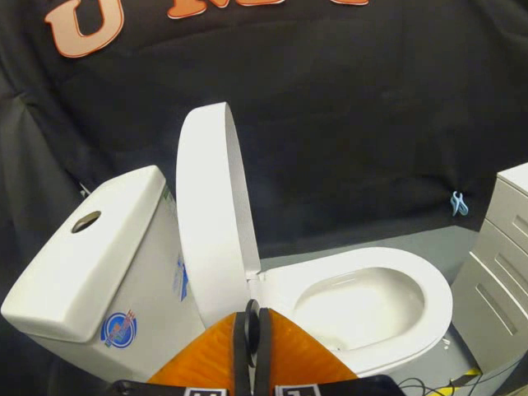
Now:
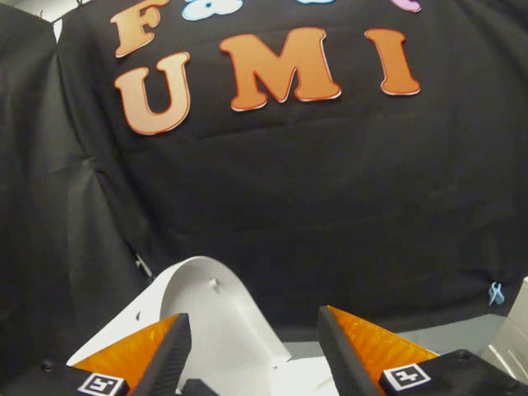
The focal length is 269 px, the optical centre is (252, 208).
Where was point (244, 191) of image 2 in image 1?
[184, 99]
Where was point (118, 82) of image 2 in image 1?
[48, 17]
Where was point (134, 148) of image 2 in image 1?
[66, 75]
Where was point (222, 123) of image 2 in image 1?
[158, 33]
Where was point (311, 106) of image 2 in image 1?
[253, 11]
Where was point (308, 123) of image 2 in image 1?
[250, 25]
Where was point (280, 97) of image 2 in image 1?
[221, 3]
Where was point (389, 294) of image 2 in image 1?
[346, 200]
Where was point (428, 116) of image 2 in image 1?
[377, 25]
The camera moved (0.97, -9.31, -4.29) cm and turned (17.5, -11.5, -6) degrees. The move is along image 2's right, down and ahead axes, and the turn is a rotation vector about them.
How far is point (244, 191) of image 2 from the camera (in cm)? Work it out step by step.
Same point in image 1: (184, 99)
Lens distortion: too large to triangulate
Depth by eye: about 97.8 cm
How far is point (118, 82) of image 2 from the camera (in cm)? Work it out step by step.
Same point in image 1: (48, 17)
Lens distortion: too large to triangulate
Depth by eye: about 91.8 cm
